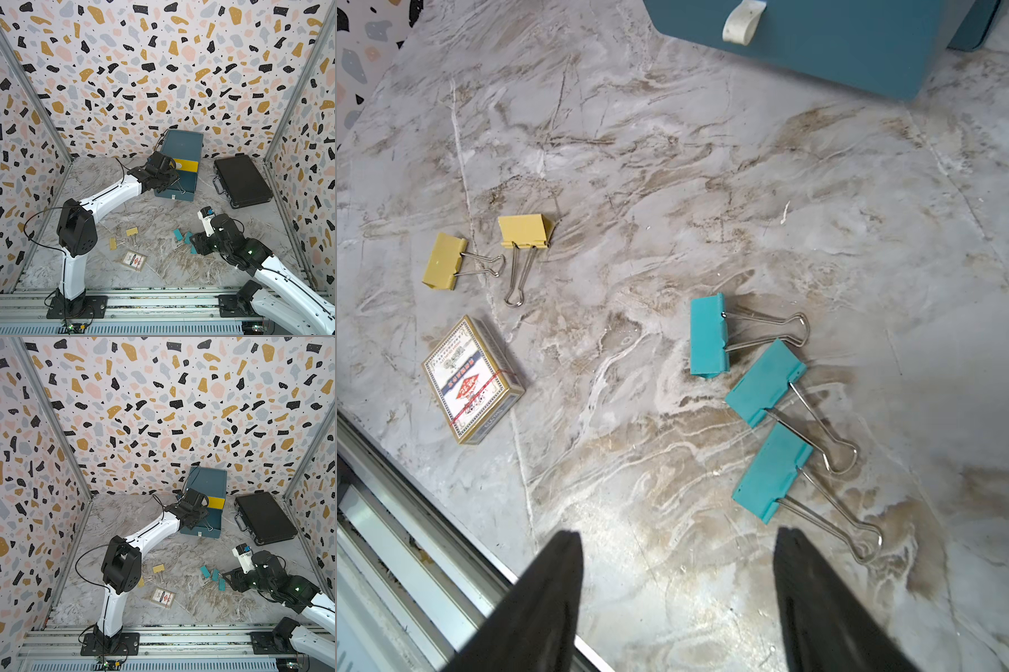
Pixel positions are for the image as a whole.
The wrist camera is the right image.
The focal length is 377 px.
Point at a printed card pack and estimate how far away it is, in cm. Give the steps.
Pixel: (474, 376)
Endpoints: (450, 330), (494, 424)
Apparent span = sqrt((494 - 450)^2 + (424 - 330)^2) = 104 px
Real span ≈ 9.1 cm
Distance from the camera = focal length * real span / apparent span = 377 * 9.1 / 104 = 33.0 cm
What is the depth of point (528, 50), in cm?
43.5
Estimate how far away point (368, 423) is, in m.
0.360
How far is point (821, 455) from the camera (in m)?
0.227
